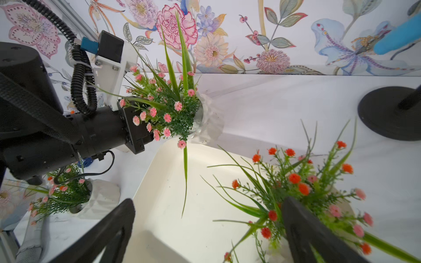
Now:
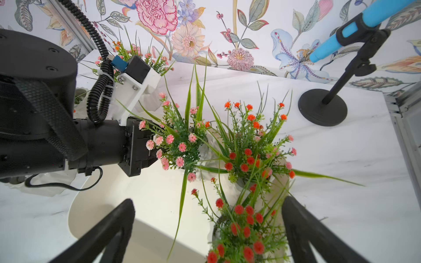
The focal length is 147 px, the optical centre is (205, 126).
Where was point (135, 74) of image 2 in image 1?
moved
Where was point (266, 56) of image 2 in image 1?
[306, 54]
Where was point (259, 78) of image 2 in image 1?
[299, 80]
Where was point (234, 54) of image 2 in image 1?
[264, 57]
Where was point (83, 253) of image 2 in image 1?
on the gripper
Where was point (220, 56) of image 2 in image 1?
[248, 61]
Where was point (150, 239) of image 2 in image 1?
out of view
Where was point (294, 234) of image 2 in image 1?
on the gripper
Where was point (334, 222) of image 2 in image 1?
out of view
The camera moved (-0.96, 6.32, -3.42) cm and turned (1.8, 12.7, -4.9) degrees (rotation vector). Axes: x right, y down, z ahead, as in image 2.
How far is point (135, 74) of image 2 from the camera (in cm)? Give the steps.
Same point in image 1: it moved, so can't triangulate
Depth ≈ 20.2 cm
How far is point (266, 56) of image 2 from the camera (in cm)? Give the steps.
Same point in image 1: (306, 54)
Lens distortion: small, but non-square pixels can throw off triangulation
Depth ≈ 46.0 cm
